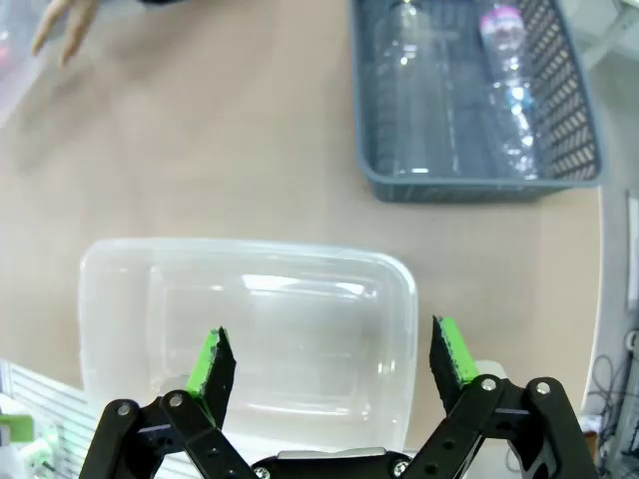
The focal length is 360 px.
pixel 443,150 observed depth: 0.381 metres
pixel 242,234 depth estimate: 0.405 metres
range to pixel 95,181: 0.438 metres
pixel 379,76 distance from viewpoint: 0.392 metres
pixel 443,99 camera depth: 0.384 metres
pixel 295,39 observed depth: 0.416 metres
